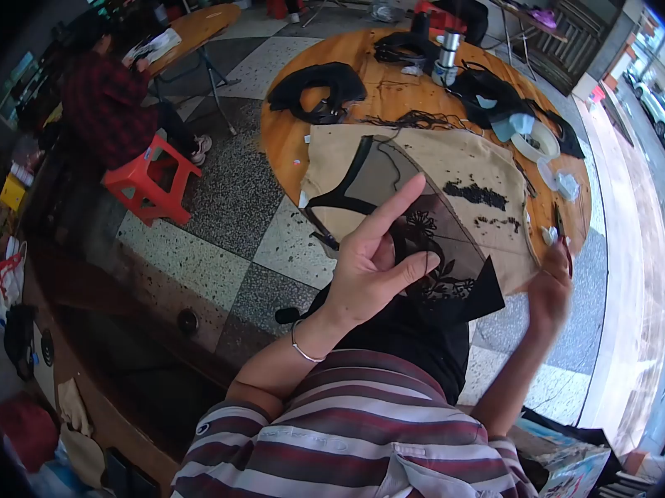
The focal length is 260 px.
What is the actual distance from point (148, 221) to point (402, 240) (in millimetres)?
1612

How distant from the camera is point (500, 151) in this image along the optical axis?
446 millimetres

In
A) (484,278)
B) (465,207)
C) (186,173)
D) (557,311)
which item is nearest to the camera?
(484,278)

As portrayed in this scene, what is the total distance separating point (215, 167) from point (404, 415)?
1541 millimetres

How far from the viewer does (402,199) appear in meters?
0.19

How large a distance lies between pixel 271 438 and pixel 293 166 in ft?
1.44

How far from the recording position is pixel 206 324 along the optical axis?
1.08 metres

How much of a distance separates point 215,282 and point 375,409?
1136 mm

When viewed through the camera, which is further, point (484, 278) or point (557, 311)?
point (557, 311)

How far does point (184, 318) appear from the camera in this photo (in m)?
1.09

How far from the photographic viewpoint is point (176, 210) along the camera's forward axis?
3.895 ft

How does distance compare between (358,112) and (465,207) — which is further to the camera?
(358,112)

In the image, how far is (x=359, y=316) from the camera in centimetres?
21.3

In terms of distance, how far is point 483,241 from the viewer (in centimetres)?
39.6

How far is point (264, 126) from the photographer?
1.684 feet

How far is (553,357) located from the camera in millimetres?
870

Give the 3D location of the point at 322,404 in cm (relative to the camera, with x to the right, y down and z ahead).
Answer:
(-1.1, 15.1, 21.4)

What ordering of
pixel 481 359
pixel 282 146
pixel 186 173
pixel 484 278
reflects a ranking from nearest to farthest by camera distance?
pixel 484 278, pixel 282 146, pixel 481 359, pixel 186 173

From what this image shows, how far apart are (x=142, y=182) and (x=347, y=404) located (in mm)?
1338

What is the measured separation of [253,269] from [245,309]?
0.19m

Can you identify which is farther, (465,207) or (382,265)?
(465,207)

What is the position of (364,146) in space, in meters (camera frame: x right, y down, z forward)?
(0.029, -0.093, 0.217)

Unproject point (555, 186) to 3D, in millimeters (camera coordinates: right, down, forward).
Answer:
(519, -148, 411)
